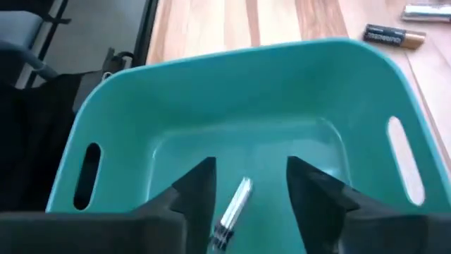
If image x increased to the left instead, would the x of the black-and-silver battery at (223,232) minus the x of the dark copper-ended battery at (397,37) be positive or negative?
=> positive
A crop window is centered on the black-and-silver battery at (223,232). To re-center it on the dark copper-ended battery at (397,37), which way should it slide, left or right?
=> right
